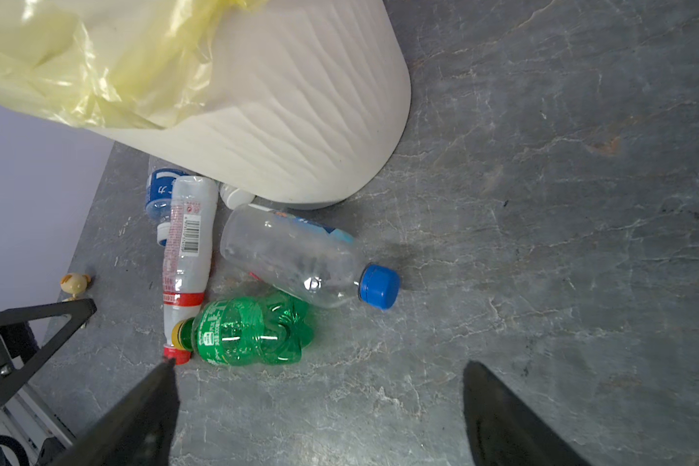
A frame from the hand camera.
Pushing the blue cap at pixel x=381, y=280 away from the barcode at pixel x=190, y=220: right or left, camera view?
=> Right.
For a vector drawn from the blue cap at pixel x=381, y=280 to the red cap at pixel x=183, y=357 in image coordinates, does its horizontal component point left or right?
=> Left.
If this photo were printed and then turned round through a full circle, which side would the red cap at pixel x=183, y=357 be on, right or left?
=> Left.
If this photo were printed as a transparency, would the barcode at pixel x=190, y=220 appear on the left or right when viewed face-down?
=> Right.
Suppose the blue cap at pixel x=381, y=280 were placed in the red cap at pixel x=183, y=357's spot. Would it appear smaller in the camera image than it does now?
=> Yes.
